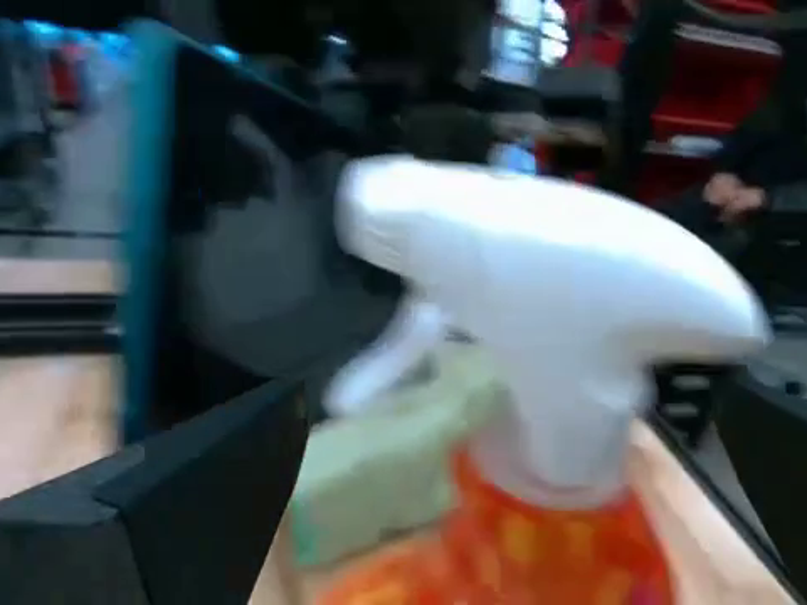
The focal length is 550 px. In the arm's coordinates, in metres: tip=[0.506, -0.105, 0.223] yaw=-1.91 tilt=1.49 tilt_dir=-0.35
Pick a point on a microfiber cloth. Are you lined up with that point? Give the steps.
Microfiber cloth: pixel (372, 494)
Spot straight below the gripper: (522, 402)
Offset right in the picture: about -0.048 m
Offset up in the picture: about 0.155 m (measured parallel to the ground, though from here the point appears below the landing spot)
Picture right, in the arm's axes = (cos(yaw), sin(yaw)) = (cos(-1.91), sin(-1.91)) = (-0.333, -0.943)
Picture up, in the arm's axes = (-sin(yaw), cos(yaw)) = (0.943, -0.333)
Move = offset right * picture right + offset up * picture up = -0.048 * (-0.333, -0.943) + 0.155 * (0.943, -0.333) = (0.162, -0.006) m
New position = tip + move = (0.506, -0.105) + (0.162, -0.006) = (0.668, -0.111) m
Distance to move = sqrt(0.162^2 + (-0.006)^2) = 0.162 m
Lined up (within 0.02 m)? 0.162 >= 0.02, so no
